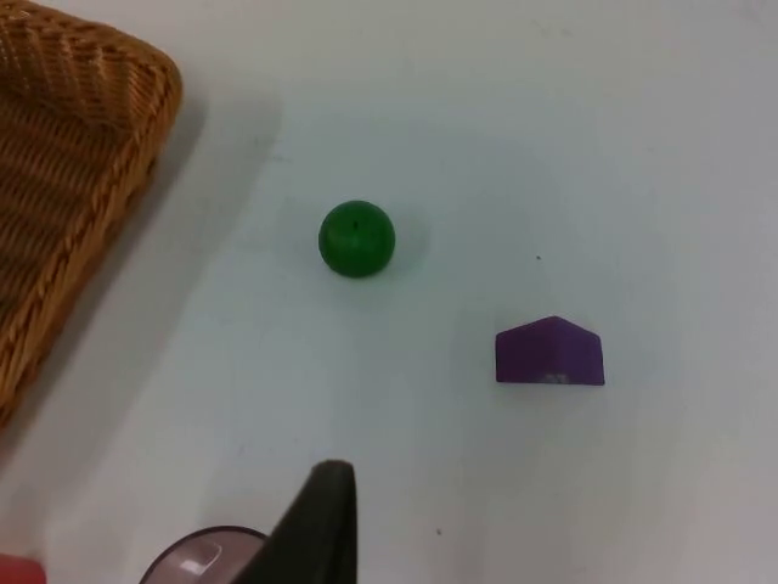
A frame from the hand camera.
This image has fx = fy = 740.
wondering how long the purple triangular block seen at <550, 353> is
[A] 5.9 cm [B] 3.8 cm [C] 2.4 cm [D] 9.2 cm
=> A
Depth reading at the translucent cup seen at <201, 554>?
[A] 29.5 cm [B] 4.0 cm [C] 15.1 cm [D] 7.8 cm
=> A
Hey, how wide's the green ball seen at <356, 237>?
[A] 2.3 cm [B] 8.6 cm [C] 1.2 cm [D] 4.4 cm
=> D
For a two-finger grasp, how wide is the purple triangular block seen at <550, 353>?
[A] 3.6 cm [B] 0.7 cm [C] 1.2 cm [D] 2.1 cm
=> A
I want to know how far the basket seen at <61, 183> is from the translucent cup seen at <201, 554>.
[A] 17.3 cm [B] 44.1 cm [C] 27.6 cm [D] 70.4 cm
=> C
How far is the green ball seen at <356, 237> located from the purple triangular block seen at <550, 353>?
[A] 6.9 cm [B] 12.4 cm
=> B
